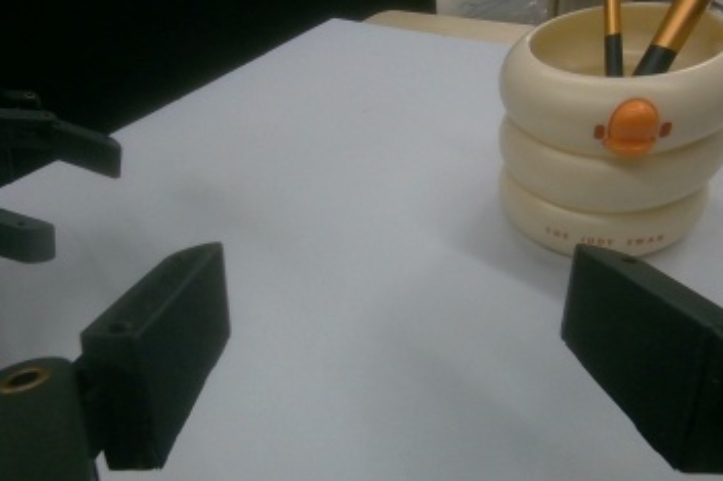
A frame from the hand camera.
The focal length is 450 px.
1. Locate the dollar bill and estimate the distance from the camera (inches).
No dollar bill in view, so I can't say.
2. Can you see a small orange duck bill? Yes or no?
Yes
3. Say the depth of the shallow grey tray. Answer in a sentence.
I can't answer that: there isn't a shallow grey tray in the photo.
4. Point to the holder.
615,144
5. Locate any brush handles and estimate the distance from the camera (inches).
666,39, 7.8 inches
